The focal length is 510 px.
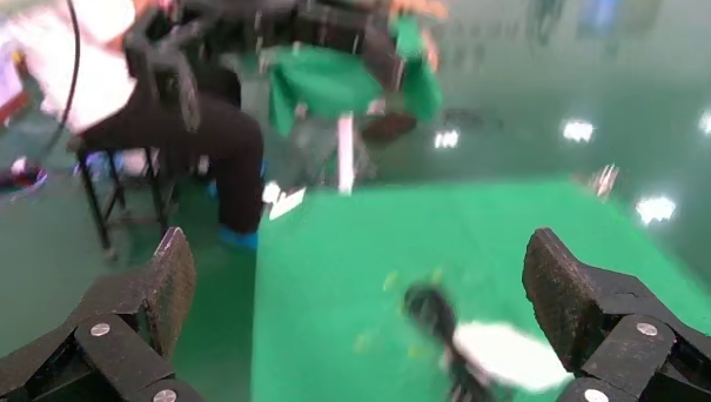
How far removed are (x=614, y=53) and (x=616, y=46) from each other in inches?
4.15

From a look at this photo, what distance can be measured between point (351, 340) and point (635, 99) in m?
2.271

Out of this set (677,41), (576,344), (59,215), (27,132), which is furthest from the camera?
(677,41)

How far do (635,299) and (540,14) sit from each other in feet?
11.748

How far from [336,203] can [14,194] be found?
1827 mm

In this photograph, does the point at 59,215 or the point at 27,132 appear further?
the point at 27,132

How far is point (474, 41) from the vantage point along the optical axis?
2.989m

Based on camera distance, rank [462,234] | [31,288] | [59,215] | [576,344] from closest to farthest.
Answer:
[576,344] < [462,234] < [31,288] < [59,215]

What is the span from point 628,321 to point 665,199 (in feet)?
6.431

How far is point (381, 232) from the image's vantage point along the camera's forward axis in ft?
2.396

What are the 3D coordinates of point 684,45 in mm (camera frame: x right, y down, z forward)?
(1746, -829, 2840)

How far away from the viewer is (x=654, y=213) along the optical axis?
5.676 ft

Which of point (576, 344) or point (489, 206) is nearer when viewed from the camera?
point (576, 344)

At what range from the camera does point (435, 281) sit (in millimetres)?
650

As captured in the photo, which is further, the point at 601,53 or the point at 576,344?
the point at 601,53

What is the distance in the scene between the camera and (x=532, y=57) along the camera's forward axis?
9.161 feet

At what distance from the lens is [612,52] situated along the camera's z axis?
2.804 metres

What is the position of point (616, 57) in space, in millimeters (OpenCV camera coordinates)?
(1347, -747, 2749)

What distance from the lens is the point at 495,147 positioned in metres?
2.064

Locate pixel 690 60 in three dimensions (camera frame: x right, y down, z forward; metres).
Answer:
(1.678, -0.706, 2.682)

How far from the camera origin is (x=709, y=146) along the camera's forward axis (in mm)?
2050

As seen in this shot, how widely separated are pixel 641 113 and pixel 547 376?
6.931ft

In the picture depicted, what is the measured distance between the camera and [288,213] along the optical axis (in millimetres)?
773
